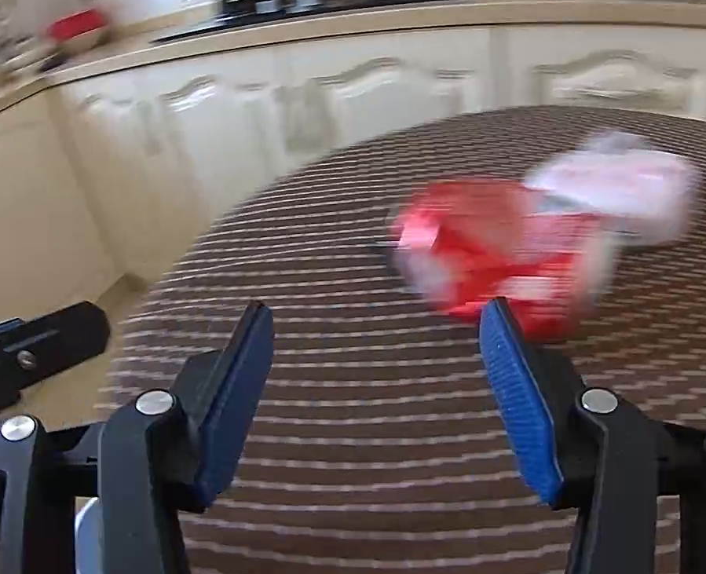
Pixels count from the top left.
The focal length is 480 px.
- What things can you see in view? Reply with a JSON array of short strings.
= ["crumpled red and silver object", "crumpled whitish object", "striped brown tabletop", "cream cabinets", "countertop", "gripper fingers"]
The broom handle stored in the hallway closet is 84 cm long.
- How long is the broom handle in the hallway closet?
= The broom handle is 84 cm long.
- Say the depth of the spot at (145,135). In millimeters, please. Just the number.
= 1101
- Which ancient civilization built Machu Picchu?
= Machu Picchu was built by the Inca.
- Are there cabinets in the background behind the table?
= Yes, there are cabinets behind the table.
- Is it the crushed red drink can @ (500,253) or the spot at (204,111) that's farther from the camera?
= spot at (204,111)
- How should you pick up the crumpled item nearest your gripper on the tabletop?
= Gently, with a light, steady grip.
